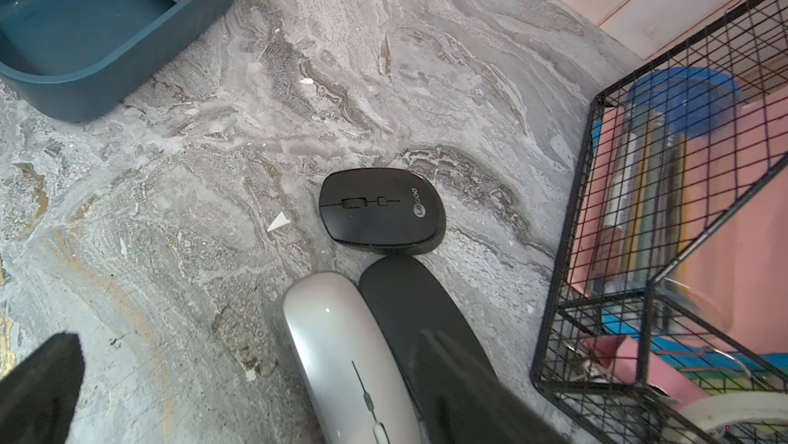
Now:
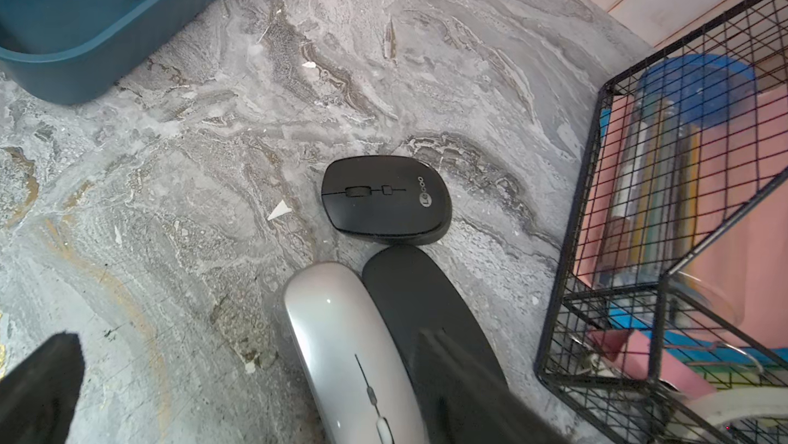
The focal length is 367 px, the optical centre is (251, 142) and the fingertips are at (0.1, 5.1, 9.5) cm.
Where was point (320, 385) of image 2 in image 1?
[318, 391]
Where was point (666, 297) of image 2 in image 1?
[653, 303]
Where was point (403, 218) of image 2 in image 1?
[398, 228]
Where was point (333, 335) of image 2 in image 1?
[331, 342]
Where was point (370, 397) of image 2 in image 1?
[367, 403]
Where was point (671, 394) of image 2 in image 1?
[660, 398]
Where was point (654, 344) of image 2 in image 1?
[641, 348]
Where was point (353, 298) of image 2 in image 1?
[350, 307]
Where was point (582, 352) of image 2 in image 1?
[576, 359]
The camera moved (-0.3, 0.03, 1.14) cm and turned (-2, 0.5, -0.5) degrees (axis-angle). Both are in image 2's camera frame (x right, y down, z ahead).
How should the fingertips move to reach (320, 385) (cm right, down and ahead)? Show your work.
In image 1: (318, 391)
Lens distortion: small
Without the rotation = (318, 391) rotated by (2, -0.5, 0.5) degrees = (311, 373)
Shift in y = 373 − 385 = -12 px
Pixels from centre = 373 − 142 = 231 px
Depth = (focal length × move down − pixels from centre × move ahead) / shift = (367 × 0.03 − 231 × 1.14) / (-12) = (11.01 − 263.34) / (-12) = -252.33 / (-12) = 21.0 cm
Right of the camera ≈ 4.0 cm
Down from the camera ≈ 13.0 cm
From the fingertips = (right, down, depth) − fingertips = (4.0, 13.0, 21.0) − (0.1, 5.1, 9.5) = (3.9, 7.9, 11.5) cm
Between the fingers? no
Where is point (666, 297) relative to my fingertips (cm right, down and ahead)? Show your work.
In image 1: (653, 303)
Lens distortion: small
Without the rotation = (653, 303) rotated by (2, -0.5, 0.5) degrees = (639, 290)
Shift in x = 639 − 666 = -27 px
Pixels from centre = 639 − 251 = 388 px
Depth = (focal length × move right − pixels from centre × move ahead) / shift = (367 × (-0.3) − 388 × 1.14) / (-27) = (-110.1 − 442.32) / (-27) = -552.42 / (-27) = 20.5 cm
Right of the camera ≈ 23.2 cm
Down from the camera ≈ 8.1 cm
From the fingertips = (right, down, depth) − fingertips = (23.2, 8.1, 20.5) − (0.1, 5.1, 9.5) = (23.1, 3.0, 11.0) cm
Between the fingers? no
